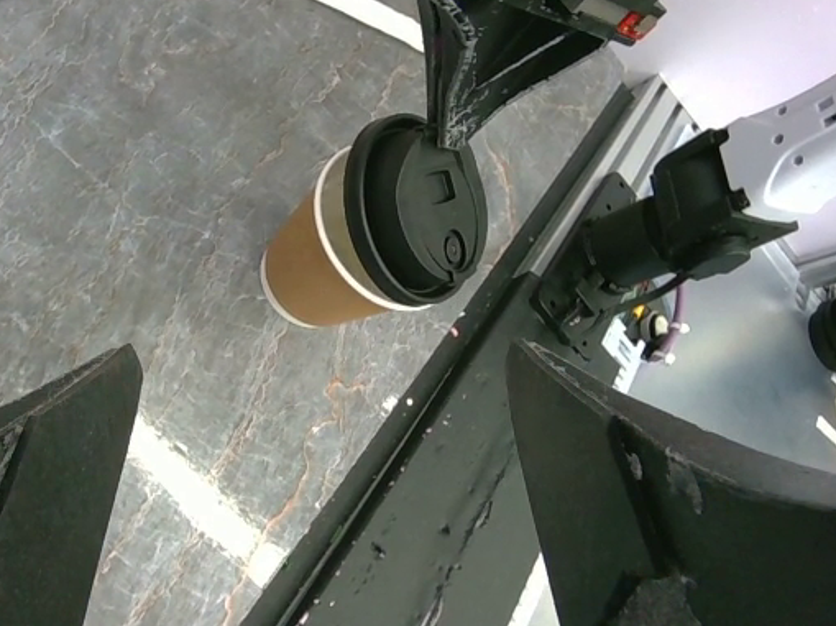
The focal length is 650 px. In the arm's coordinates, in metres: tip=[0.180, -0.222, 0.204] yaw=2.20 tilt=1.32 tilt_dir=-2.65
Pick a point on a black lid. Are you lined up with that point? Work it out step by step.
Black lid: at (414, 202)
Where the gripper would land if it went straight down: (124, 460)
Error right in the image ≈ 0.079 m
Error up in the image ≈ 0.096 m
Image right, in the arm's axes = (cos(yaw), sin(yaw)) = (cos(2.20), sin(2.20)) = (-0.589, 0.808)
Image up, in the arm's axes = (-sin(yaw), cos(yaw)) = (-0.808, -0.589)
Move = error right × image right + error up × image up = 0.079 × (-0.589, 0.808) + 0.096 × (-0.808, -0.589) = (-0.124, 0.007) m
New position = tip + move = (0.180, -0.222) + (-0.124, 0.007) = (0.056, -0.215) m
Distance to move = √((-0.124)² + 0.007²) = 0.124 m
Lined up (within 0.02 m)? 0.124 ≥ 0.02, so no
